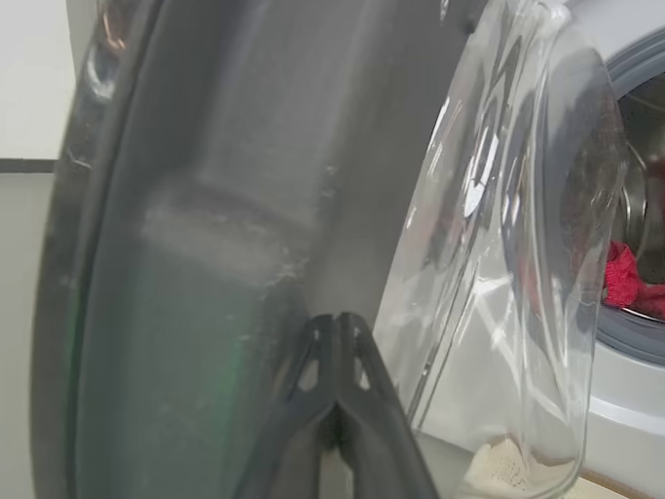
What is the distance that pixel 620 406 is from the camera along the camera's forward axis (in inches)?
20.85

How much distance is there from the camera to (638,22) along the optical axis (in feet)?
1.352

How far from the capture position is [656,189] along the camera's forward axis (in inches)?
29.86

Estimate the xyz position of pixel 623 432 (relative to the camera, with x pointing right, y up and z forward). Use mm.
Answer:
(337, -211, 522)

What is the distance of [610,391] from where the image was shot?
532 millimetres

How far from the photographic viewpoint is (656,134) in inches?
29.02

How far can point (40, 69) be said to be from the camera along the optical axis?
4.691 feet

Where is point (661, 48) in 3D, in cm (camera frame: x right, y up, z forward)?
(28.4, 17.3, 41.0)

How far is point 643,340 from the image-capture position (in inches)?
19.70

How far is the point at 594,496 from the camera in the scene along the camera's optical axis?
55.3 cm

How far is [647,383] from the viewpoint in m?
0.510
